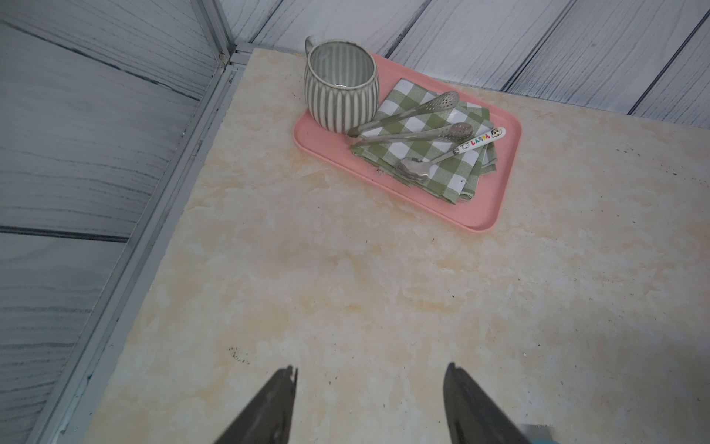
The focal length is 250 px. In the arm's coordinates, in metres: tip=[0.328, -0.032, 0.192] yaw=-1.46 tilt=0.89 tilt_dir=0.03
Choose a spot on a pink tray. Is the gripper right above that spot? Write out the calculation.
Pink tray: at (499, 192)
Going straight down, the gripper lands at: (345, 360)
Gap right in the picture: about 0.211 m
Gap up in the picture: about 0.199 m
Picture right, in the arm's axes = (cos(yaw), sin(yaw)) = (cos(-1.46), sin(-1.46)) = (0.111, -0.994)
Picture up, in the arm's axes = (-sin(yaw), cos(yaw)) = (0.994, 0.111)
Move = gap right * picture right + gap up * picture up = 0.211 * (0.111, -0.994) + 0.199 * (0.994, 0.111) = (0.221, -0.188) m
Target = tip + move = (0.328, -0.032) + (0.221, -0.188) = (0.549, -0.220) m
Distance to move = sqrt(0.221^2 + (-0.188)^2) = 0.290 m
Lined up (within 0.02 m)? 0.290 >= 0.02, so no
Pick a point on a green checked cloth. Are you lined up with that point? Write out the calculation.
Green checked cloth: at (450, 181)
Going straight down, the gripper lands at: (345, 360)
Gap right in the picture: about 0.135 m
Gap up in the picture: about 0.203 m
Picture right, in the arm's axes = (cos(yaw), sin(yaw)) = (cos(-1.46), sin(-1.46)) = (0.111, -0.994)
Picture up, in the arm's axes = (-sin(yaw), cos(yaw)) = (0.994, 0.111)
Move = gap right * picture right + gap up * picture up = 0.135 * (0.111, -0.994) + 0.203 * (0.994, 0.111) = (0.217, -0.112) m
Target = tip + move = (0.328, -0.032) + (0.217, -0.112) = (0.545, -0.144) m
Distance to move = sqrt(0.217^2 + (-0.112)^2) = 0.244 m
Lined up (within 0.02 m)? 0.244 >= 0.02, so no
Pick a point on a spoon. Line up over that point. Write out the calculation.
Spoon: at (453, 151)
Going straight down, the gripper lands at: (345, 360)
Gap right in the picture: about 0.144 m
Gap up in the picture: about 0.247 m
Picture right, in the arm's axes = (cos(yaw), sin(yaw)) = (cos(-1.46), sin(-1.46)) = (0.111, -0.994)
Picture up, in the arm's axes = (-sin(yaw), cos(yaw)) = (0.994, 0.111)
Move = gap right * picture right + gap up * picture up = 0.144 * (0.111, -0.994) + 0.247 * (0.994, 0.111) = (0.262, -0.116) m
Target = tip + move = (0.328, -0.032) + (0.262, -0.116) = (0.590, -0.148) m
Distance to move = sqrt(0.262^2 + (-0.116)^2) = 0.287 m
Lined up before the move (within 0.02 m)? 0.287 >= 0.02, so no
